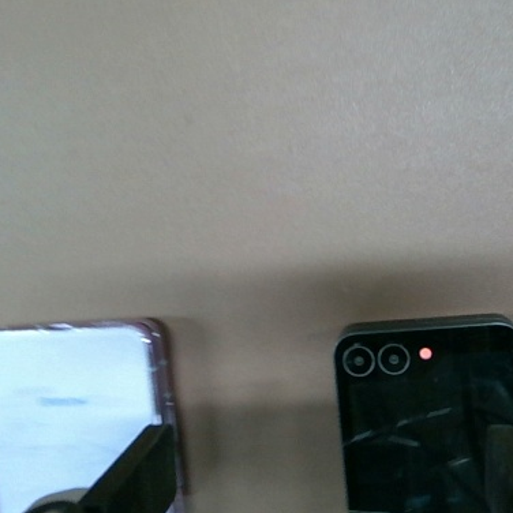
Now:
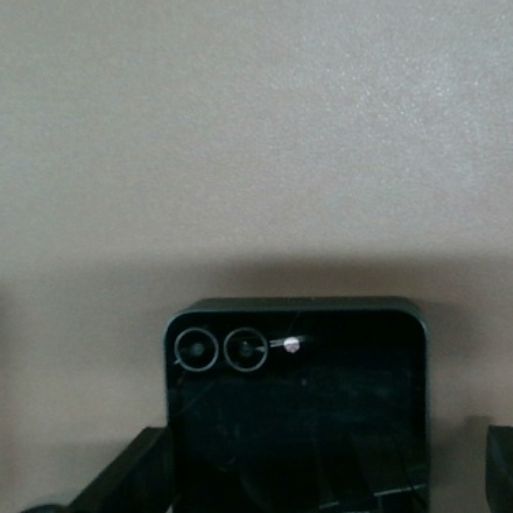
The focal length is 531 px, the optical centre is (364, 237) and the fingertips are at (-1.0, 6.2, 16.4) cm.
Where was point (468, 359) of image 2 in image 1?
out of view
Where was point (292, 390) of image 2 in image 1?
[428, 386]
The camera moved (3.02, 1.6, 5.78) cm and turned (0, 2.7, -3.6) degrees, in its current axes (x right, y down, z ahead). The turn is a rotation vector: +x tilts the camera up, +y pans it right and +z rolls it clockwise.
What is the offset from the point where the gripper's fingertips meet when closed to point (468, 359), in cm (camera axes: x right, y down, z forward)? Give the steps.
Same point in image 1: out of view, so can't triangulate
Depth ~ 15.5 cm
Right of the camera = (x - centre x) * depth / focal length = (468 - 364) * 15.5 / 531 = 3.0 cm
Down from the camera = (y - centre y) * depth / focal length = (359 - 237) * 15.5 / 531 = 3.6 cm
From the fingertips = (right, down, depth) - fingertips = (3.0, 3.6, 15.5) - (-1.0, 6.2, 16.4) = (4.0, -2.6, -0.9) cm
Is that point where the fingertips would close? no
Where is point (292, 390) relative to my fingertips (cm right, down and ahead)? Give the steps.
Same point in image 1: (428, 386)
Lens distortion: small
With the camera's turn undone = (428, 386) rotated by (0, -2.7, 3.6) degrees = (393, 388)
Disparity in x = 393 - 292 = 101 px
Pixels from centre = 393 - 364 = 29 px
Depth = (focal length * move right - pixels from centre * move ahead) / disparity = (531 * 3.02 - 29 * 5.78) / 101 = (1603.62 - 167.62) / 101 = 1436 / 101 = 14.2 cm
Right of the camera = (x - centre x) * depth / focal length = (292 - 364) * 14.2 / 531 = -1.9 cm
Down from the camera = (y - centre y) * depth / focal length = (390 - 237) * 14.2 / 531 = 4.1 cm
From the fingertips = (right, down, depth) - fingertips = (-1.9, 4.1, 14.2) - (-1.0, 6.2, 16.4) = (-0.9, -2.1, -2.2) cm
Is that point where the fingertips would close? no
